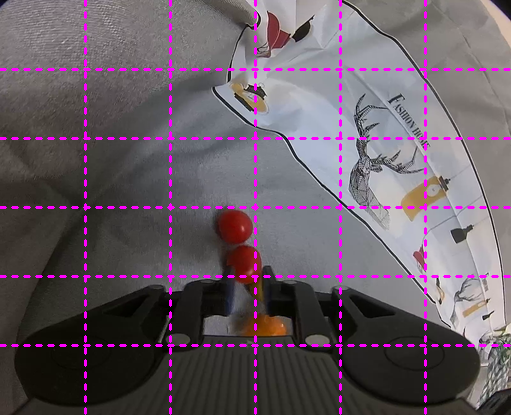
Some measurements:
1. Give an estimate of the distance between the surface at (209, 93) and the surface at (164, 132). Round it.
8 cm
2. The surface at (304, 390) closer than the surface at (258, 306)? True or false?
true
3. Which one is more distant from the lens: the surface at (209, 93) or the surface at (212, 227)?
the surface at (209, 93)
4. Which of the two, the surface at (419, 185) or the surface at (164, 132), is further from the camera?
the surface at (419, 185)
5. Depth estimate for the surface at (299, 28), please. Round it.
26 cm
